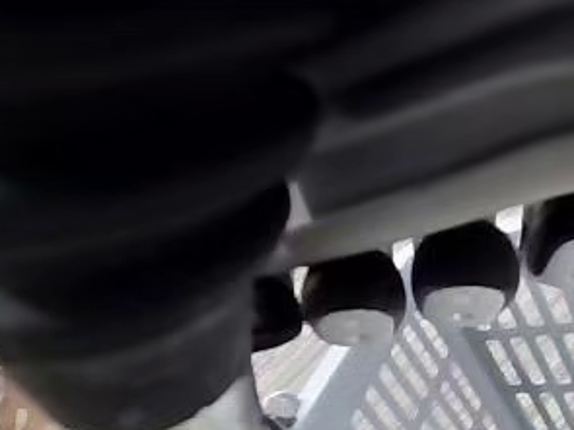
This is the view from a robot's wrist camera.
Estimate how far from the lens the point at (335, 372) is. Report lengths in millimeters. Approximately 230mm.
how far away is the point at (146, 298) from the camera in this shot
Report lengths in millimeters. Approximately 64mm.
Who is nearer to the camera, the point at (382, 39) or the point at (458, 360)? The point at (382, 39).
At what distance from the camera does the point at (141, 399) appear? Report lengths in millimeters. Approximately 70mm.
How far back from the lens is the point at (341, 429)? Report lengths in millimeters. Approximately 225mm.
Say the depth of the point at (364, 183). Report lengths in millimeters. Approximately 81mm.
